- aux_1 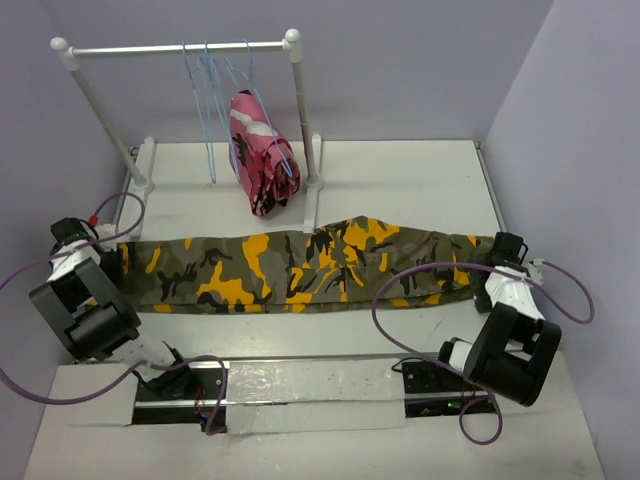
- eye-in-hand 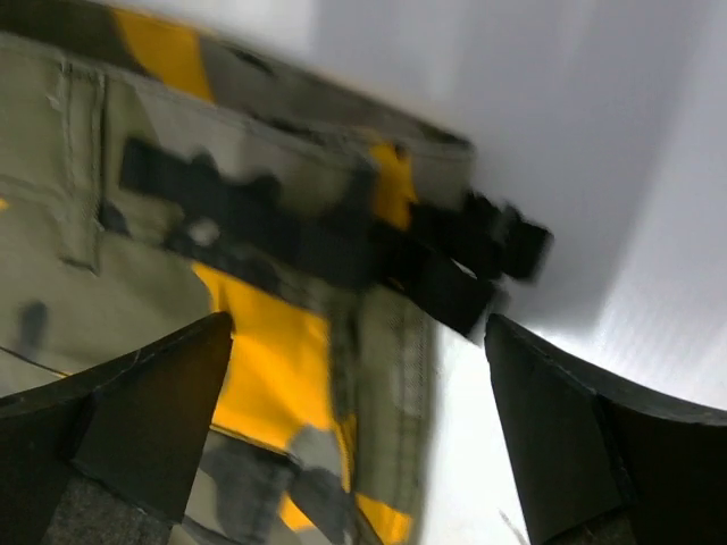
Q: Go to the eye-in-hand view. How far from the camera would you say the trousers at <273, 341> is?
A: Approximately 14.0 cm.
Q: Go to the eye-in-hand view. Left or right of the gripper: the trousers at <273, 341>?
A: That's left.
